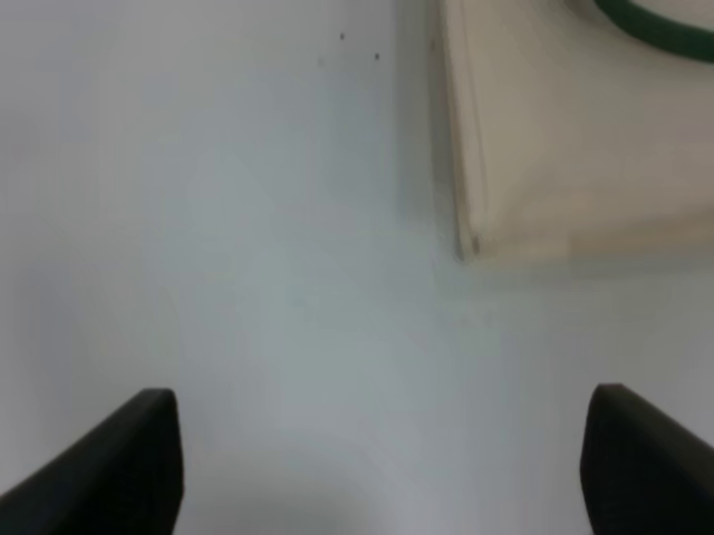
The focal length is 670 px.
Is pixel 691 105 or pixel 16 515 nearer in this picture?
pixel 16 515

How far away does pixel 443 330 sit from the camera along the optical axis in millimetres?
397

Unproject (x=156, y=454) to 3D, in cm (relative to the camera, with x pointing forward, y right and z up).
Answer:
(11.0, -3.3, -3.0)

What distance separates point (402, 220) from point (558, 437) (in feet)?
0.51

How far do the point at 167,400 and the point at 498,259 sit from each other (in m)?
0.29

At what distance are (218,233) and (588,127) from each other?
220 millimetres

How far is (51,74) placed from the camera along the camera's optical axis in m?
0.42

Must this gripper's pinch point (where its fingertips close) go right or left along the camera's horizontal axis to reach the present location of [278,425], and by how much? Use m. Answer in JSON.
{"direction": "left", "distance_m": 0.053}

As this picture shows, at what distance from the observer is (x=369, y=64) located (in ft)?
1.35

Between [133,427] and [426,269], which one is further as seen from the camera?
[426,269]

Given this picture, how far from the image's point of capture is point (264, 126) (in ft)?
1.35

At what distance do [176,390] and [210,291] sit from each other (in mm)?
62

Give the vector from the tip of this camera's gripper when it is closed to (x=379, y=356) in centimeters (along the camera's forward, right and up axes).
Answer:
(27.4, 0.6, -2.0)

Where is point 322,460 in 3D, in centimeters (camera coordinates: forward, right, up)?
(39.5, -2.3, -11.0)

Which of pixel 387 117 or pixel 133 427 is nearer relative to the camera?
pixel 133 427

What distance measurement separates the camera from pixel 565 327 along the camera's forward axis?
1.293 feet

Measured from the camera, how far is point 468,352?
395 millimetres

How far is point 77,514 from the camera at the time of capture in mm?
84

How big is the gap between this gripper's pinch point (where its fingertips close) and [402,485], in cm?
28.5

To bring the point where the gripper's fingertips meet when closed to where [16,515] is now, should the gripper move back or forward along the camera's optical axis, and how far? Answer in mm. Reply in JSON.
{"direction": "back", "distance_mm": 42}

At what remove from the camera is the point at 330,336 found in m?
0.40

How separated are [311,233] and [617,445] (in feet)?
1.01

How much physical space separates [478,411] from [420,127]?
0.17m

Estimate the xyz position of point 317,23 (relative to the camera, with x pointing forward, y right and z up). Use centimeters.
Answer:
(41.4, -2.8, 15.1)

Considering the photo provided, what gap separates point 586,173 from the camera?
0.37m
